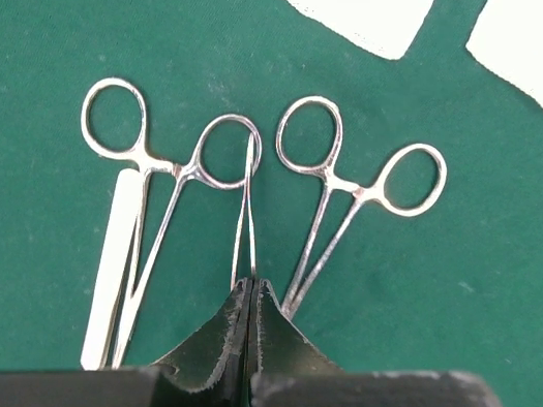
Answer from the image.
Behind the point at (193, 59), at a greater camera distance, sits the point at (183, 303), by 0.02 meters.
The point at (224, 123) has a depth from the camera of 0.15 meters.
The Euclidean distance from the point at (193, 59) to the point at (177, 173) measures 0.04 meters.
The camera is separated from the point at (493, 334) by 0.17 meters.
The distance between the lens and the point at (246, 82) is 0.14 meters.
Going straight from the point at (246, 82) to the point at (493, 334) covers 0.15 meters.
